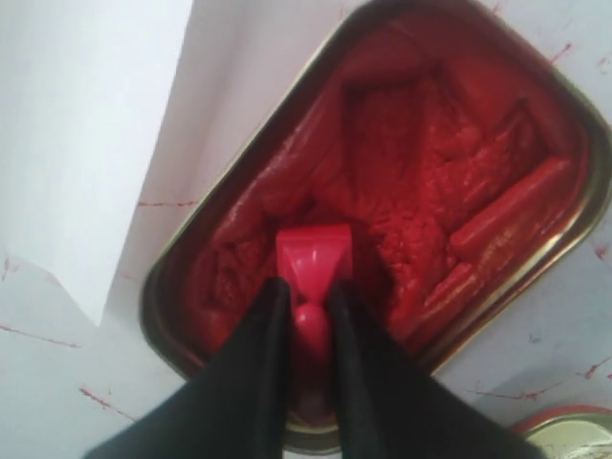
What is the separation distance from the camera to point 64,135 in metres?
0.15

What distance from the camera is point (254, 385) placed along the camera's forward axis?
74 mm

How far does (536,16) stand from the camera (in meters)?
0.13

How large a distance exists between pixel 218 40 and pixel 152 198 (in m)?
0.05

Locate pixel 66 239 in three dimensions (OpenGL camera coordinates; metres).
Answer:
(-0.080, -0.010, -0.159)

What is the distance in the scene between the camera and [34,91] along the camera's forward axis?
0.493 ft

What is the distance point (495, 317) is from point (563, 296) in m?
0.02

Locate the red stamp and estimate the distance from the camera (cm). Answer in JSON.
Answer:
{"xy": [315, 252], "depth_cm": 11.4}

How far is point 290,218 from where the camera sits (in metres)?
0.14

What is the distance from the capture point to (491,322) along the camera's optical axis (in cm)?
15.6

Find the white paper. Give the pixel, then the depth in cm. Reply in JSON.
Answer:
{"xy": [87, 125], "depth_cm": 15.0}

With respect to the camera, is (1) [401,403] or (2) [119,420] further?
(2) [119,420]

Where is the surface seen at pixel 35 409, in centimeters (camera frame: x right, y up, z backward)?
(-10.2, -7.6, -18.0)

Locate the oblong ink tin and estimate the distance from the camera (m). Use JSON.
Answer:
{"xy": [574, 191], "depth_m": 0.129}

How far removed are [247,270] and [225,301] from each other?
1.2 cm

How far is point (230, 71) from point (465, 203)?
0.262ft

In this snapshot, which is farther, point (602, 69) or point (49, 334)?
point (49, 334)

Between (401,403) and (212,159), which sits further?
(212,159)

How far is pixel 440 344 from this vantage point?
0.461 feet

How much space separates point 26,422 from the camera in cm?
18.2
